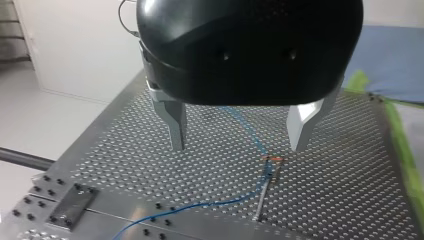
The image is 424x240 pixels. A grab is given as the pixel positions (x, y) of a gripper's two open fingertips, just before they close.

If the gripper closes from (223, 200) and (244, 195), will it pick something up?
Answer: No

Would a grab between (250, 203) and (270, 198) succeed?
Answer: Yes

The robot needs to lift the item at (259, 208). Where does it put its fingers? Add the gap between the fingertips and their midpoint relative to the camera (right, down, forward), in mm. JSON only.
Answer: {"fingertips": [[253, 199], [268, 205]], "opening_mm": 30, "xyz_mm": [89, 142, 591]}

